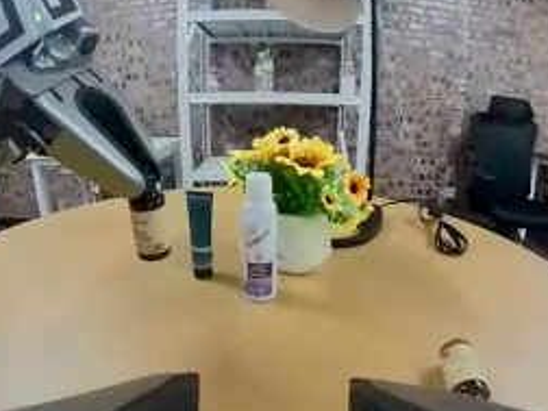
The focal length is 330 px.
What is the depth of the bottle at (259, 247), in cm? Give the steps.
Physical size ≈ 14.1 cm
Edges: (259, 172), (259, 301)
Apparent size = 301 − 172 = 129 px
Distance = focal length × physical size ÷ apparent size = 330 × 14.1 ÷ 129 = 36.1 cm
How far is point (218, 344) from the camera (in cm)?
29.1
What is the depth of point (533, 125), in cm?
191.7
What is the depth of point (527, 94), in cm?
216.8
